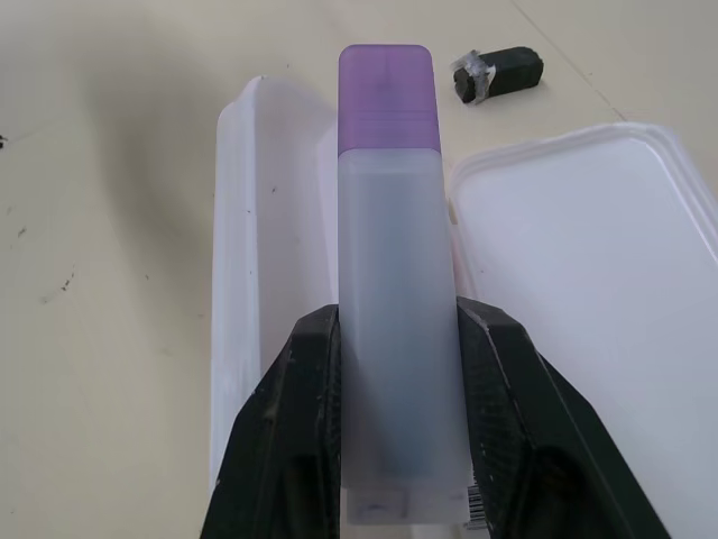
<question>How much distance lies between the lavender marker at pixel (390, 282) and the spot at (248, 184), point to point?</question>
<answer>~62 mm</answer>
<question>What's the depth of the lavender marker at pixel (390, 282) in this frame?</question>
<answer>~87 mm</answer>
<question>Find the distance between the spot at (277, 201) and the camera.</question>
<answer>~131 mm</answer>
